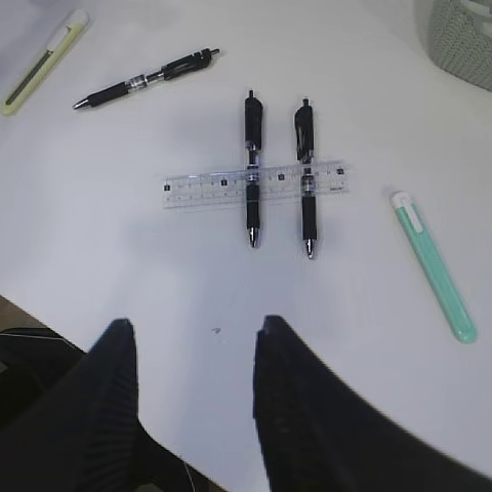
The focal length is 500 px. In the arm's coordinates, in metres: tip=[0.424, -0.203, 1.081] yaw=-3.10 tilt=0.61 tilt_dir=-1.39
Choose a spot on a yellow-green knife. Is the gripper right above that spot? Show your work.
Yellow-green knife: pixel (42, 62)
Where the gripper would land: (220, 320)
Gap right in the image: about -0.168 m
Gap up in the image: about 0.248 m
Image right, in the arm's axes = (cos(yaw), sin(yaw)) = (cos(-3.10), sin(-3.10)) = (-0.999, -0.042)
Image up, in the arm's axes = (-sin(yaw), cos(yaw)) = (0.042, -0.999)
Move = gap right * image right + gap up * image up = -0.168 * (-0.999, -0.042) + 0.248 * (0.042, -0.999) = (0.178, -0.241) m
Target = tip + move = (0.424, -0.203) + (0.178, -0.241) = (0.602, -0.444) m
Length of the move = sqrt(0.178^2 + (-0.241)^2) = 0.300 m
Lined up (within 0.02 m)? 0.300 >= 0.02, so no
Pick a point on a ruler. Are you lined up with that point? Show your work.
Ruler: pixel (253, 185)
Where the gripper would land: (220, 320)
Gap right in the image: about 0.032 m
Gap up in the image: about 0.115 m
Image right, in the arm's axes = (cos(yaw), sin(yaw)) = (cos(-3.10), sin(-3.10)) = (-0.999, -0.042)
Image up, in the arm's axes = (-sin(yaw), cos(yaw)) = (0.042, -0.999)
Move = gap right * image right + gap up * image up = 0.032 * (-0.999, -0.042) + 0.115 * (0.042, -0.999) = (-0.027, -0.116) m
Target = tip + move = (0.424, -0.203) + (-0.027, -0.116) = (0.397, -0.319) m
Length of the move = sqrt((-0.027)^2 + (-0.116)^2) = 0.119 m
Lined up (within 0.02 m)? 0.119 >= 0.02, so no
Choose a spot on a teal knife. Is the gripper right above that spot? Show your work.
Teal knife: pixel (433, 264)
Where the gripper would land: (220, 320)
Gap right in the image: about 0.171 m
Gap up in the image: about 0.042 m
Image right, in the arm's axes = (cos(yaw), sin(yaw)) = (cos(-3.10), sin(-3.10)) = (-0.999, -0.042)
Image up, in the arm's axes = (-sin(yaw), cos(yaw)) = (0.042, -0.999)
Move = gap right * image right + gap up * image up = 0.171 * (-0.999, -0.042) + 0.042 * (0.042, -0.999) = (-0.169, -0.049) m
Target = tip + move = (0.424, -0.203) + (-0.169, -0.049) = (0.255, -0.252) m
Length of the move = sqrt((-0.169)^2 + (-0.049)^2) = 0.176 m
Lined up (within 0.02 m)? 0.176 >= 0.02, so no
